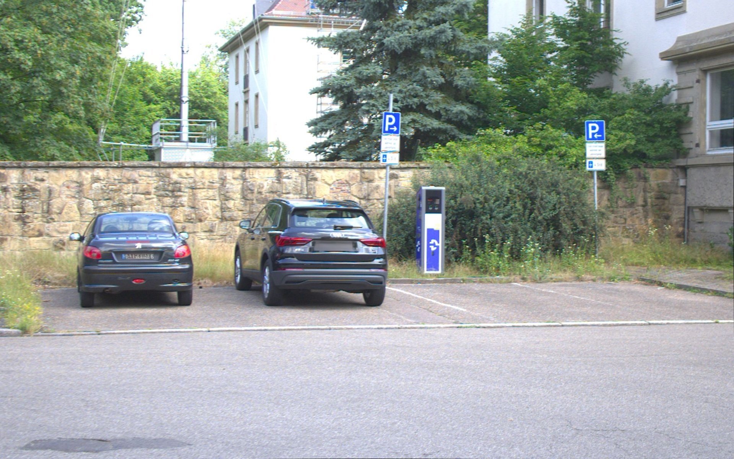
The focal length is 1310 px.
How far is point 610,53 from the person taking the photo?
31453mm

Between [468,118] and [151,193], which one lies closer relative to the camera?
[151,193]

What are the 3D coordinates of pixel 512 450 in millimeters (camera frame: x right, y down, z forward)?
(877, 1328, 7765)

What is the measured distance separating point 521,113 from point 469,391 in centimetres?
1960

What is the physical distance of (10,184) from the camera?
1013 inches

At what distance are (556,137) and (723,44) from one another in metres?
4.01

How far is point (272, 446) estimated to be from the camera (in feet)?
25.6

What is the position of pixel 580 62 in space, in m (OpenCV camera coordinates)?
(5.23, -3.91, 31.69)

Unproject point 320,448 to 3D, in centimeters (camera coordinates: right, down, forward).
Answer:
(-26, 131, 773)

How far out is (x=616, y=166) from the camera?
26784mm

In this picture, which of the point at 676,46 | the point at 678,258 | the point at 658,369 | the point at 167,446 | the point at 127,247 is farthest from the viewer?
the point at 676,46

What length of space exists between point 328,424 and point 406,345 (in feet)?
17.7

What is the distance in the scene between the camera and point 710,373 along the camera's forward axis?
37.1ft

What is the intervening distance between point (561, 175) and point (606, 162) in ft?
5.35

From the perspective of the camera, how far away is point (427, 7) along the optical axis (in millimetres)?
30285

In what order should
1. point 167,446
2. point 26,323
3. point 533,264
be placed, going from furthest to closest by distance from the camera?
point 533,264 → point 26,323 → point 167,446

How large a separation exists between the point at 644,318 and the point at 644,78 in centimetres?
1502

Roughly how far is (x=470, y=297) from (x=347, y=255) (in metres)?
2.72

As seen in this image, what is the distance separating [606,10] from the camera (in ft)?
103

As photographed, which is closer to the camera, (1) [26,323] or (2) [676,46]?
(1) [26,323]

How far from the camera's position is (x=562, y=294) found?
21569mm

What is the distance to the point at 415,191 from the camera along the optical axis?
2626 cm

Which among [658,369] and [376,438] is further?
[658,369]
